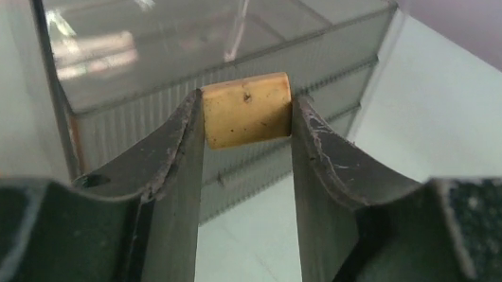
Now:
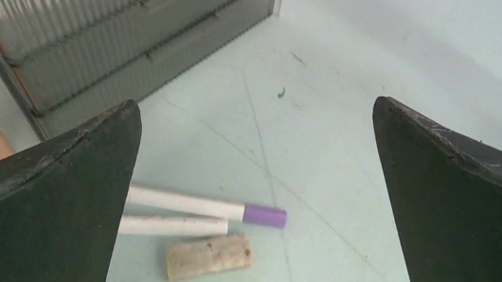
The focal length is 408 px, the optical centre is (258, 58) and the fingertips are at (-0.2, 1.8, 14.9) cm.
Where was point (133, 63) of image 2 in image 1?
[203, 188]
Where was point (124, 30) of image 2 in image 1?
[204, 155]
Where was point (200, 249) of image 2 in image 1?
out of view
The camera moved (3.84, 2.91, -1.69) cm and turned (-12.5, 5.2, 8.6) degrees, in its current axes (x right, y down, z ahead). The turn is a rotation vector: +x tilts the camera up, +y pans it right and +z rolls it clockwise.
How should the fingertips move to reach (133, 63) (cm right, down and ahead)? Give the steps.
Match in image 1: (203, 188)
Lens distortion: small
Corrected for the turn = (203, 188) rotated by (12.5, -5.2, -8.6) degrees = (181, 105)
Disparity in x = 181 - 133 = 48 px
Pixels from centre = 181 - 258 = -77 px
Depth = (focal length × move right - pixels from centre × move ahead) / disparity = (408 × 3.84 - (-77) × (-1.69)) / 48 = (1566.72 - 130.13) / 48 = 1436.59 / 48 = 29.9 cm
Right of the camera = (x - centre x) × depth / focal length = (133 - 258) × 29.9 / 408 = -9.2 cm
Down from the camera = (y - centre y) × depth / focal length = (63 - 58) × 29.9 / 408 = 0.4 cm
From the fingertips = (right, down, depth) - fingertips = (-9.2, 0.4, 29.9) - (-0.2, 1.8, 14.9) = (-9.0, -1.4, 15.0) cm
Between the fingers? no
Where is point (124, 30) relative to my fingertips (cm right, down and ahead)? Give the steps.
Match in image 1: (204, 155)
Lens distortion: small
Corrected for the turn = (204, 155) rotated by (12.5, -5.2, -8.6) degrees = (176, 75)
Disparity in x = 176 - 124 = 52 px
Pixels from centre = 176 - 258 = -82 px
Depth = (focal length × move right - pixels from centre × move ahead) / disparity = (408 × 3.84 - (-82) × (-1.69)) / 52 = (1566.72 - 138.58) / 52 = 1428.14 / 52 = 27.5 cm
Right of the camera = (x - centre x) × depth / focal length = (124 - 258) × 27.5 / 408 = -9.0 cm
Down from the camera = (y - centre y) × depth / focal length = (30 - 58) × 27.5 / 408 = -1.9 cm
From the fingertips = (right, down, depth) - fingertips = (-9.0, -1.9, 27.5) - (-0.2, 1.8, 14.9) = (-8.8, -3.7, 12.6) cm
Between the fingers? no
